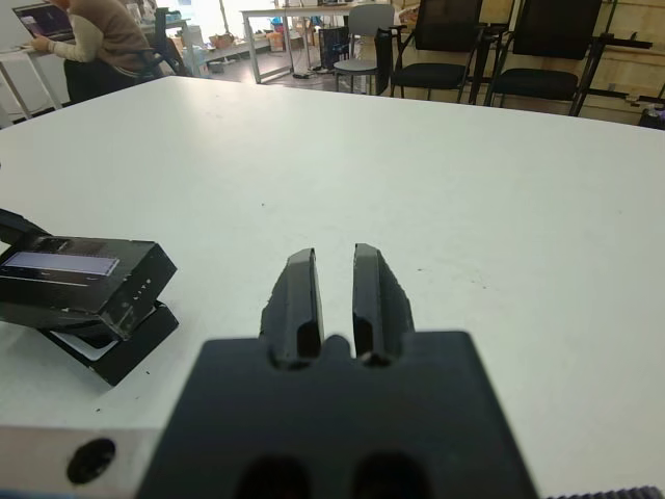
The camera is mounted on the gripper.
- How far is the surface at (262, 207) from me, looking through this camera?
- Looks like 31 centimetres.
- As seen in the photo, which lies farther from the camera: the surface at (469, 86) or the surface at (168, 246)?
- The surface at (469, 86) is further away.
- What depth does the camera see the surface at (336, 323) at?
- 20 centimetres from the camera.
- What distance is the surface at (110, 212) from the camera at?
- Around 32 centimetres.
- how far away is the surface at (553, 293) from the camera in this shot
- 21 centimetres.
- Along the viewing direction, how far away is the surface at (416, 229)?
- Close to 27 centimetres.
